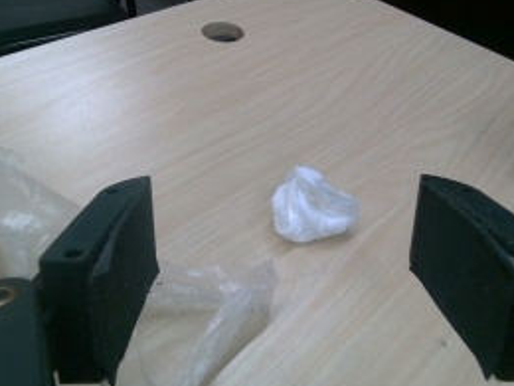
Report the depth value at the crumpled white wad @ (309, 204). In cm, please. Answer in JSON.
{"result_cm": 29.1}

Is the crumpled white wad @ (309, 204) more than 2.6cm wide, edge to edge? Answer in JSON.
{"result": true}

